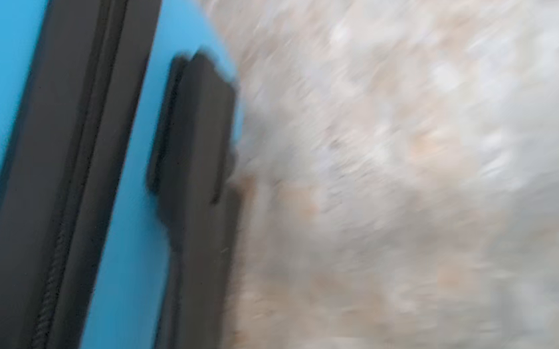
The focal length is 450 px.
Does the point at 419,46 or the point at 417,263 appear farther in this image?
the point at 419,46

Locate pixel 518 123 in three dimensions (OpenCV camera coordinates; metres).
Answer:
(0.085, -0.016, 0.169)

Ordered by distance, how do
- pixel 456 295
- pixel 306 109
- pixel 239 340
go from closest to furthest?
1. pixel 456 295
2. pixel 239 340
3. pixel 306 109

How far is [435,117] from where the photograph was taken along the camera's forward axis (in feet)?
0.60

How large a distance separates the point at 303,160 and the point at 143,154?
0.284 feet

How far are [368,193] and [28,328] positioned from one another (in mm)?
131

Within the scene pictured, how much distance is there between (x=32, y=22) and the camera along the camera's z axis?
0.10 m

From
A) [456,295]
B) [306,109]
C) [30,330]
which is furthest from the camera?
[306,109]

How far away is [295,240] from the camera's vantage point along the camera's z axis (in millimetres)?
191

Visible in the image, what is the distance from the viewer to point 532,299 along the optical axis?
0.490 feet

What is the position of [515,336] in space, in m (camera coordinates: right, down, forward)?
(0.076, 0.050, 0.148)

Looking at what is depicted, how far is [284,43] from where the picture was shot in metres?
0.23

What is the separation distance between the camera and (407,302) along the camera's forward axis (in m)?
0.17

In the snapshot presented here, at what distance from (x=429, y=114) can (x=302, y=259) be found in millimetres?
75

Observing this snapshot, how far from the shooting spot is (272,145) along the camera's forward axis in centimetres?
21.2

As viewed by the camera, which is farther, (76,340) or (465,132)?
(465,132)

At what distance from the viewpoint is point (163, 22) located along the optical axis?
0.14 meters

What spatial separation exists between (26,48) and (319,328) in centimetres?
13.4

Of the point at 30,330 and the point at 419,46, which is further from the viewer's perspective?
the point at 419,46

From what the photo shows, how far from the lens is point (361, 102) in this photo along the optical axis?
0.654ft

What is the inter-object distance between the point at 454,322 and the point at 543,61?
0.09m

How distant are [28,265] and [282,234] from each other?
115 millimetres

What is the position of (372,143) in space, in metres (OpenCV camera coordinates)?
(0.038, -0.011, 0.191)
